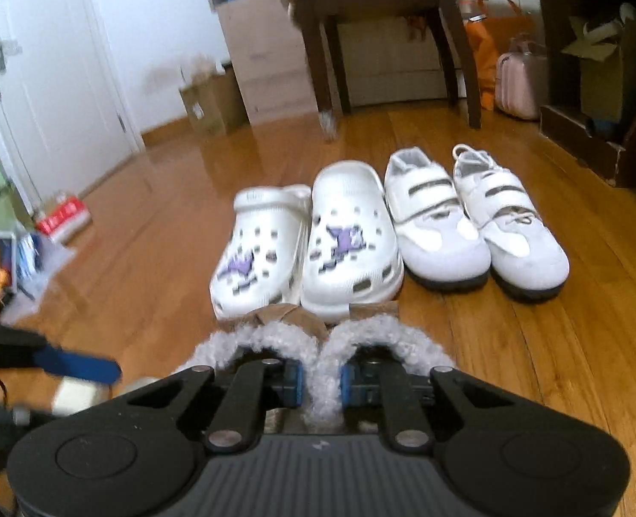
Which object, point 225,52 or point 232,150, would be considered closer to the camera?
point 232,150

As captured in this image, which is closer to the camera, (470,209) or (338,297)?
(338,297)

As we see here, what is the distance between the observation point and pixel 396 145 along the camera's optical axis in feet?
2.44

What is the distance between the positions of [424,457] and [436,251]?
0.30 m

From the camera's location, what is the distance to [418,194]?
1.194ft

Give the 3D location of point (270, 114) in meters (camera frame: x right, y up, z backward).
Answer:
(-0.206, 0.631, -1.288)

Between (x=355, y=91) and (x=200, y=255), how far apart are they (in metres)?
0.94

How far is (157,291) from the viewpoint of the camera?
1.502ft

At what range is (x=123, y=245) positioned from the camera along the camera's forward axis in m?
0.64

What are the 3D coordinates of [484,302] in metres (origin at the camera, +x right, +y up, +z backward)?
(0.179, -0.046, -0.309)

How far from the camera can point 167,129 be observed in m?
1.65

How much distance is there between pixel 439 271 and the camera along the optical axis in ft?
1.04

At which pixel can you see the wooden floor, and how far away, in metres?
(553, 360), 0.230 metres

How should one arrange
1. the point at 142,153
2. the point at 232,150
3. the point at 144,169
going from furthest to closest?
the point at 142,153
the point at 144,169
the point at 232,150

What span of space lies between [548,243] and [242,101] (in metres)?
1.37

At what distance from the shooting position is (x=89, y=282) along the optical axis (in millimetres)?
545

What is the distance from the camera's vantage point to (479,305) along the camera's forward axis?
0.31 metres

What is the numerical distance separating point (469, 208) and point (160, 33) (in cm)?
185.6
